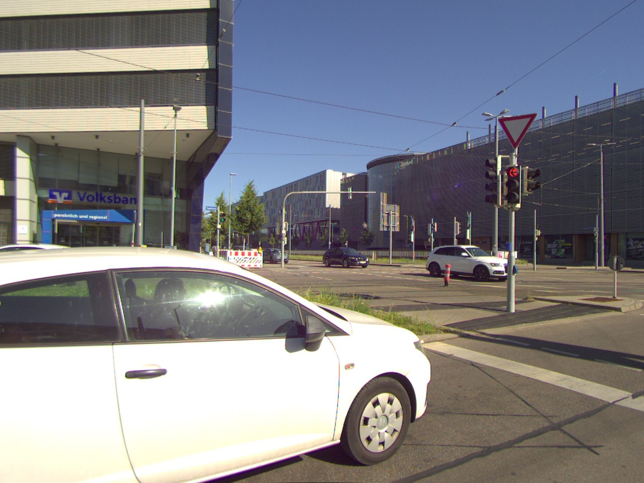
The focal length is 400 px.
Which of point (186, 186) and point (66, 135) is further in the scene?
point (186, 186)

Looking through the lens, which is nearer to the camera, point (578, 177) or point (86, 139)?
point (86, 139)

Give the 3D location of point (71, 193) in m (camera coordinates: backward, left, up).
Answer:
(-29.75, 18.86, 3.44)

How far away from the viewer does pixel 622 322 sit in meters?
7.77

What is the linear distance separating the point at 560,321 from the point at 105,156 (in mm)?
32814

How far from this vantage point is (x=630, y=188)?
5539 cm

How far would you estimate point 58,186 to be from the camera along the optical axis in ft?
95.9

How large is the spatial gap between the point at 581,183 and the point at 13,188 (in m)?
70.2

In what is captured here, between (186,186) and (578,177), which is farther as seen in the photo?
(578,177)

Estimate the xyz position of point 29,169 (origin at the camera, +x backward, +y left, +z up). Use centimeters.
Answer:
(-2730, 2025, 478)

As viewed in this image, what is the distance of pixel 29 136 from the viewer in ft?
90.3

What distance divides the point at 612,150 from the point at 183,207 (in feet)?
195

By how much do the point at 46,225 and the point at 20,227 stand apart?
66.0 inches

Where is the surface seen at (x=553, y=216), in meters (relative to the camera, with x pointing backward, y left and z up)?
(-64.58, -37.50, 3.86)

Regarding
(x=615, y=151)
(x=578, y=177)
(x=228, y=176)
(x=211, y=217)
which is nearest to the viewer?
(x=228, y=176)

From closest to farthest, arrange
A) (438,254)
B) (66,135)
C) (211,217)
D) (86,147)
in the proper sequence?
1. (438,254)
2. (66,135)
3. (86,147)
4. (211,217)

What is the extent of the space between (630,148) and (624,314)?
62823 millimetres

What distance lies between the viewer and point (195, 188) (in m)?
31.3

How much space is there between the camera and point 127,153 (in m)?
31.9

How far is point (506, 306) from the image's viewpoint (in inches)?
357

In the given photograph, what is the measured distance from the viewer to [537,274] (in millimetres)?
20911

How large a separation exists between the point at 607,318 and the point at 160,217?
3131cm

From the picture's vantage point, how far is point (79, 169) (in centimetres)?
3020
